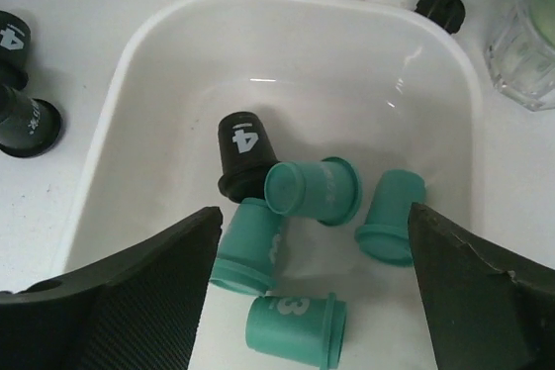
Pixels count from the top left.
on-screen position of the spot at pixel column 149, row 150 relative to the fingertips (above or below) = above
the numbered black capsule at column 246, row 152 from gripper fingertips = 6.2 cm
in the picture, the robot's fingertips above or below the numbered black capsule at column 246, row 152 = below
